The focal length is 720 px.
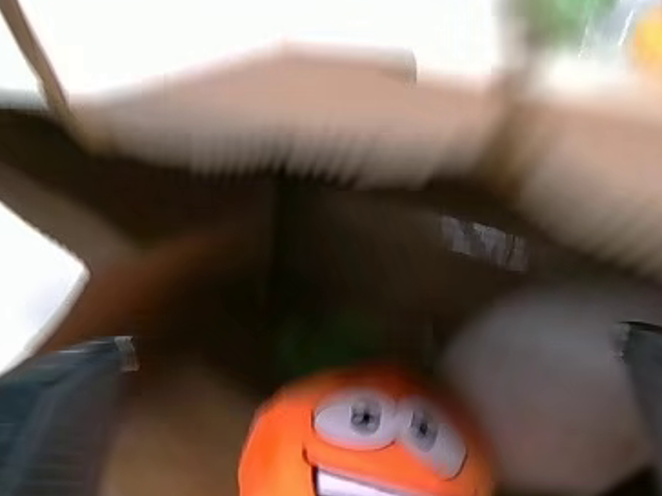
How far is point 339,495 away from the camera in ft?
0.47

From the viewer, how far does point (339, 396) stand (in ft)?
0.54

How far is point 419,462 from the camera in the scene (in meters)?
0.15

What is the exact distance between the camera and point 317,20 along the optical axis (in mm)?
550

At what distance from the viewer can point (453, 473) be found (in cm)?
15.3

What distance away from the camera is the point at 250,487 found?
0.483 ft

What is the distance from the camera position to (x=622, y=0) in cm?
44.4

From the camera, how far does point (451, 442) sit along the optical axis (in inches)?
6.30

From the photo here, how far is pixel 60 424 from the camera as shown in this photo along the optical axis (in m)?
0.07
